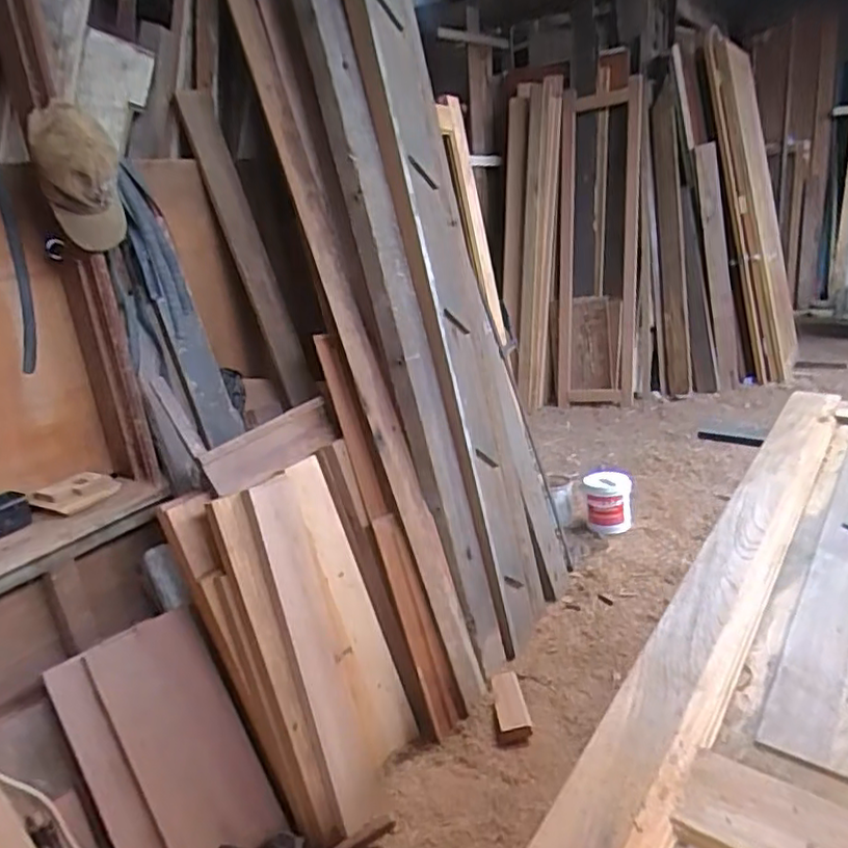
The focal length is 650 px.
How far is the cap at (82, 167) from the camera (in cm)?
114.7
